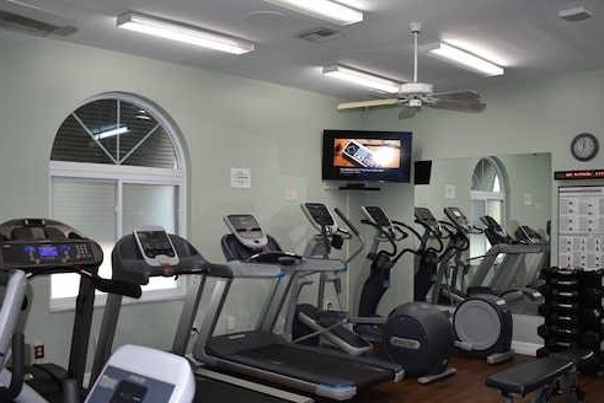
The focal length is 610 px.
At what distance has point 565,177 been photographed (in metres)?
6.08

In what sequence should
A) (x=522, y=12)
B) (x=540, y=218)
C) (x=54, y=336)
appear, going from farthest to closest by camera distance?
(x=540, y=218)
(x=54, y=336)
(x=522, y=12)

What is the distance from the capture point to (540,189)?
6.33 meters

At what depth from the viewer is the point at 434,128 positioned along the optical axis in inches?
281

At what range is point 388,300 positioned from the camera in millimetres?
7548

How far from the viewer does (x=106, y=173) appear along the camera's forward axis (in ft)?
18.3

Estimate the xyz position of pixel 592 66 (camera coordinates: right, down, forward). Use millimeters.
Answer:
(2811, -1304, 5834)

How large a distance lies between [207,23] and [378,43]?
55.7 inches

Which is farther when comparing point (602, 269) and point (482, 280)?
point (482, 280)

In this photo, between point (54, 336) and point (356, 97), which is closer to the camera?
point (54, 336)

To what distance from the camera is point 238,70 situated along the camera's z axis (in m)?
6.22

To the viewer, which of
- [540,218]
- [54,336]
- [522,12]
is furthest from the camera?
[540,218]

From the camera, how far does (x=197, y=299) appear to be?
4917 mm

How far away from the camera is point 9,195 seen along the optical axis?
492 centimetres

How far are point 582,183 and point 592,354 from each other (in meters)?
2.12

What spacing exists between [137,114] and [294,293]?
226 centimetres

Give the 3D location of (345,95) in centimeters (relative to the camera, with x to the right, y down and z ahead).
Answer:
(52, -127, 735)

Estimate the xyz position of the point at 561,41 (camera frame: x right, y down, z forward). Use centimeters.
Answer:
(215, -133, 500)

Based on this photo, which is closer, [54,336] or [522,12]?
[522,12]

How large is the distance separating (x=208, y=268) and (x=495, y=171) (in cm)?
359

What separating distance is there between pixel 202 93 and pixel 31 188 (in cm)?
191

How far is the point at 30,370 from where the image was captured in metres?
4.37

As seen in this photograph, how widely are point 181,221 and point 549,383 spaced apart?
371 cm
